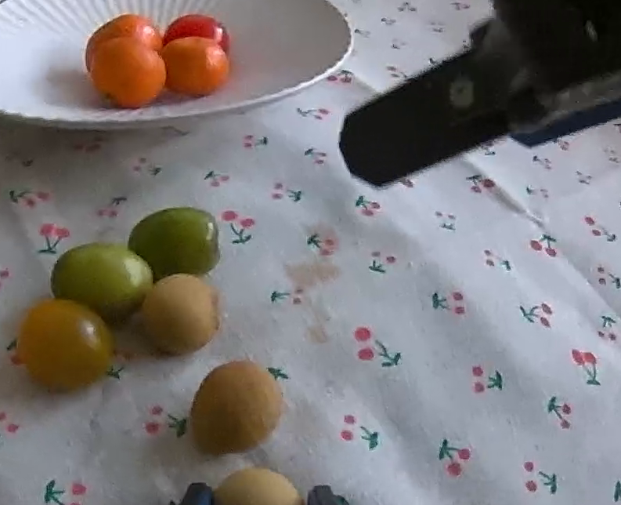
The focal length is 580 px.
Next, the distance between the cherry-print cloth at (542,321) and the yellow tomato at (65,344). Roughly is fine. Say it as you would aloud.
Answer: one hundred eighty-one millimetres
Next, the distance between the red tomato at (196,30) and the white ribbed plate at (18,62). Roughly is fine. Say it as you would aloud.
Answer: ninety-nine millimetres
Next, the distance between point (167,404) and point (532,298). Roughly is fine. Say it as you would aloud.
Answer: one hundred fifty-three millimetres
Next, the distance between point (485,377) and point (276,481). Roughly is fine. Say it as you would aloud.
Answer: ninety-nine millimetres
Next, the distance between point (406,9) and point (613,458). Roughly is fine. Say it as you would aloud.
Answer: three hundred fifty-five millimetres
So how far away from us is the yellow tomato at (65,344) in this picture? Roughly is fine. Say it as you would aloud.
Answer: one hundred sixty-eight millimetres
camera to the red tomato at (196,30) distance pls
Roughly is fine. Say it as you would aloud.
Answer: three hundred two millimetres
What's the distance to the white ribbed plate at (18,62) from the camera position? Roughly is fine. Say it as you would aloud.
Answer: two hundred eighty-one millimetres
